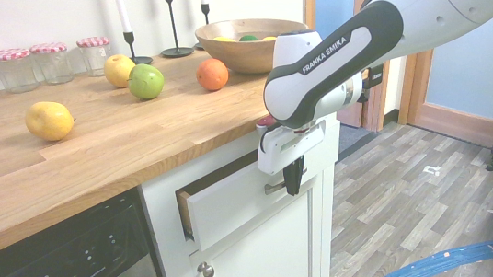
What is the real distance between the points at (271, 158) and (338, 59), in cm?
26.0
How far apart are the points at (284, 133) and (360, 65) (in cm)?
25.9
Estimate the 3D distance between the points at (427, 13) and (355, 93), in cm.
20.6
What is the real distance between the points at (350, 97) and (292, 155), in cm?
18.7
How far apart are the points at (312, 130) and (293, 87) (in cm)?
25.0
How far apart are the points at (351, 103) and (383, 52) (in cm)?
18.2
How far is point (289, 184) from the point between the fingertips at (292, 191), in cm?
2.9
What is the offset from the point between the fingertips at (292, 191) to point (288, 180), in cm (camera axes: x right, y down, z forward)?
-1.0, -2.7, -2.7
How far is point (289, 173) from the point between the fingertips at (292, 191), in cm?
6.2
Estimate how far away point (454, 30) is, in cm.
42.9
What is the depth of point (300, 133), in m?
0.707
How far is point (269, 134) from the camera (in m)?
0.667
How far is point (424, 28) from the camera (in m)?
0.424
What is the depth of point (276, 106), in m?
0.547
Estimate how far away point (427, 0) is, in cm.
41.0
